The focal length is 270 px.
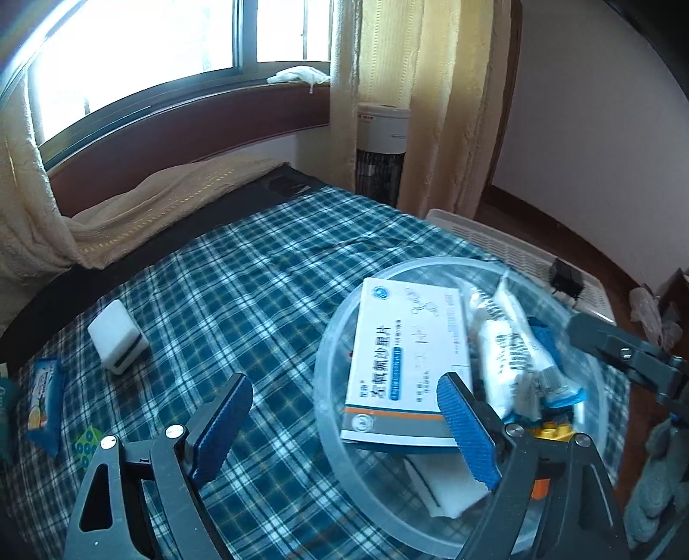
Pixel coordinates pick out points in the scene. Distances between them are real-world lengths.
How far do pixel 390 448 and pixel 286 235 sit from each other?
247 millimetres

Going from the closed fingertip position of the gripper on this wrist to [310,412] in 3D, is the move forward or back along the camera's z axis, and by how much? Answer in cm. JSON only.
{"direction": "forward", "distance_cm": 3.1}

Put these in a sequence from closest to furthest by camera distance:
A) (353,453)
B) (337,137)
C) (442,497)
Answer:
(442,497), (353,453), (337,137)

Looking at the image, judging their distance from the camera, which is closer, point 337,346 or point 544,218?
point 337,346

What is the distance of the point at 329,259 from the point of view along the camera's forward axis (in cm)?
26.1

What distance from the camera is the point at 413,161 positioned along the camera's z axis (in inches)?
29.44

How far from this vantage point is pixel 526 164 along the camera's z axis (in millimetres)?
1689

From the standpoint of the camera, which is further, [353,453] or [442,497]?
[353,453]

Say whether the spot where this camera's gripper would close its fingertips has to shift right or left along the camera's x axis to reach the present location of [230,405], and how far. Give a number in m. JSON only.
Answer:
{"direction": "left", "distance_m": 0.042}

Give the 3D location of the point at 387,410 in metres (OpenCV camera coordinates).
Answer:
(0.019, 0.051, 0.117)

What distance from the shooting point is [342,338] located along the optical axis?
0.163 meters

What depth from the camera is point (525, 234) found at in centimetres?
175.9

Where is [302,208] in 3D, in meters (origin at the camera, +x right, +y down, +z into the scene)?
(-0.059, -0.126, 0.334)

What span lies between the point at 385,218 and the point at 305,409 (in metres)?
0.244

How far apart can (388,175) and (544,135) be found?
82.51 inches

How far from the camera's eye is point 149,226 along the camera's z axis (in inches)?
11.31

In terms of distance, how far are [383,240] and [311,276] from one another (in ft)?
0.309

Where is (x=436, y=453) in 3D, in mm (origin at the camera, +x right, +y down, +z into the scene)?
(44, 75, 112)

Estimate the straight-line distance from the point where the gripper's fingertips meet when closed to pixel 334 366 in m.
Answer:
0.019

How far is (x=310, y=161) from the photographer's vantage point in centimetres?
55.1

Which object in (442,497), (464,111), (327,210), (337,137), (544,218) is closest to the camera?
(442,497)

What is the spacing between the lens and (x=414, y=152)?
72.2 centimetres

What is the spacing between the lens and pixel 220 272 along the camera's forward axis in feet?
0.806

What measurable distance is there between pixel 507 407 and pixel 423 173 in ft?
2.744

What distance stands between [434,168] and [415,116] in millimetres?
201

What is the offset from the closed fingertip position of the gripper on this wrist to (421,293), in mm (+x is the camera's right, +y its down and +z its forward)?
(48, -41, 34)

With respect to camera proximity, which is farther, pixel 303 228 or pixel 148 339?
pixel 303 228
